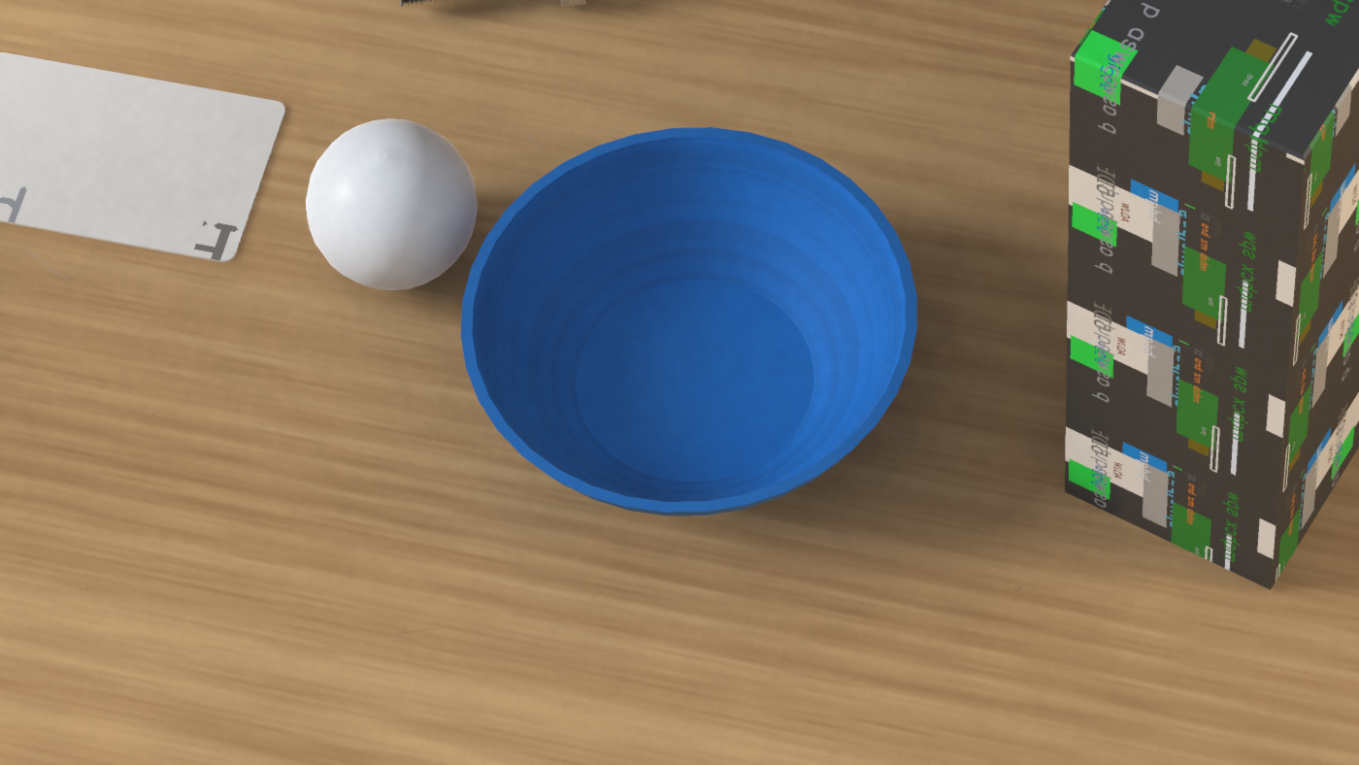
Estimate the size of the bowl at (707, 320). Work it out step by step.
Actual size ≈ 11.9 cm
Edges: (461, 327), (917, 315)
Size in the image = √((917 − 461)² + (327 − 315)²) = 456 px
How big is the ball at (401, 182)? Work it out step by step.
Actual size ≈ 4.5 cm
Edges: (353, 280), (429, 128)
Size in the image = √((429 − 353)² + (280 − 128)²) = 170 px
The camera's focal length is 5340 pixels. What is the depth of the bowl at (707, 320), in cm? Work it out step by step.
Distance from the camera = focal length × actual size / size in the image = 5340 × 11.9 / 456 = 139.4 cm
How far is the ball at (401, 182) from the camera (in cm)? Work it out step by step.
Distance from the camera = focal length × actual size / size in the image = 5340 × 4.5 / 170 = 141.4 cm
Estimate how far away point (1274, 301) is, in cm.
126.4
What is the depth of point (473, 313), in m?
1.39
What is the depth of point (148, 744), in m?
1.37
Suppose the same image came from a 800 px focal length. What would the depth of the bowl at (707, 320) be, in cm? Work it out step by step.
Distance from the camera = focal length × actual size / size in the image = 800 × 11.9 / 456 = 20.9 cm
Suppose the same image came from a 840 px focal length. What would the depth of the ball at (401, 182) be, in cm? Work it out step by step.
Distance from the camera = focal length × actual size / size in the image = 840 × 4.5 / 170 = 22.2 cm
